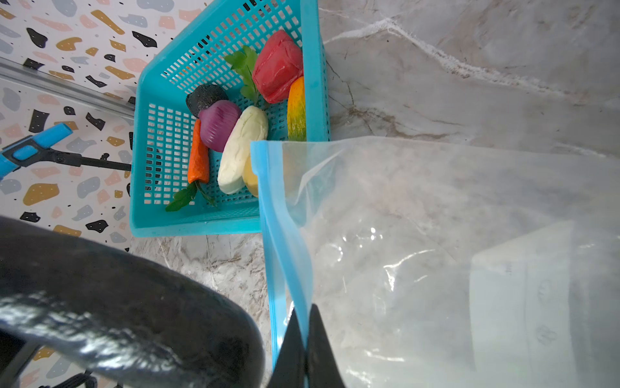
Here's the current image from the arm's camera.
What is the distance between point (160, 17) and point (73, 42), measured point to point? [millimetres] about 205 millimetres
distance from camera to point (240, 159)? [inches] about 11.9 inches
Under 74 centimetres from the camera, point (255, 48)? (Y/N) Y
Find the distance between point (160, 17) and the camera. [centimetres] about 40.4 centimetres
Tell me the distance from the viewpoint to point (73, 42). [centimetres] about 44.1 centimetres
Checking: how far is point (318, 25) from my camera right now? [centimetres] about 18.0 centimetres
